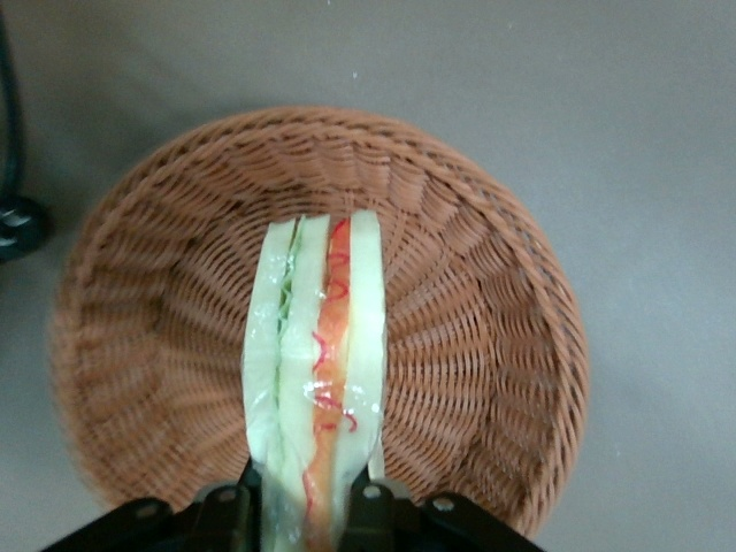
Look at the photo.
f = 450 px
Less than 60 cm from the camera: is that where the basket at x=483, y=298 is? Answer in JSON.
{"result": true}
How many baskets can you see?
Just one.
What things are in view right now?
I can see a wrapped sandwich in my gripper, a brown woven basket, a grey surface, and part of a black object with a cable-like piece at the left edge.
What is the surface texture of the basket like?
It has a woven, wicker-like texture with a braided rim.
